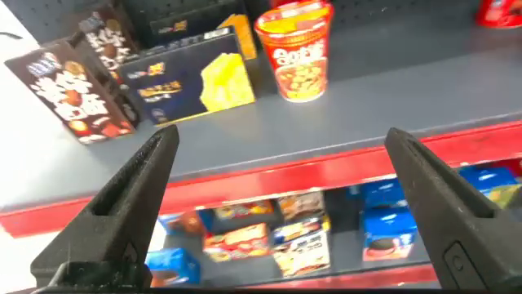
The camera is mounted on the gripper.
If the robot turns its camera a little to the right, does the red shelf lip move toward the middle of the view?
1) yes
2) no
1)

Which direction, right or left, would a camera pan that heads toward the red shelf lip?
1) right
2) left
1)

